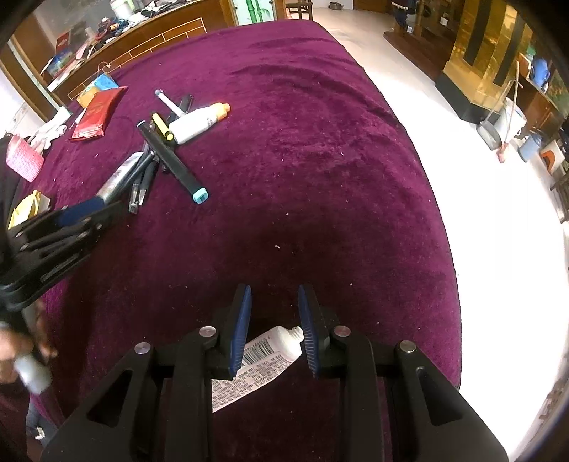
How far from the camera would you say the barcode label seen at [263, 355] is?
0.122 m

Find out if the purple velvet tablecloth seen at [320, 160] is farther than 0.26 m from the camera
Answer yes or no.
No

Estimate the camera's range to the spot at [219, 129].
0.216 m

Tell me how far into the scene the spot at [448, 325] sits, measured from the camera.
0.119 m

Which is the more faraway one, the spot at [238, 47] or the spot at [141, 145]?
The spot at [238, 47]

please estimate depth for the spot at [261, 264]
0.160 m

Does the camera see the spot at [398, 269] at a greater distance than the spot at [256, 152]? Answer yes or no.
No

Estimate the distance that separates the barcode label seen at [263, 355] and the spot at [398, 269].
0.111 m

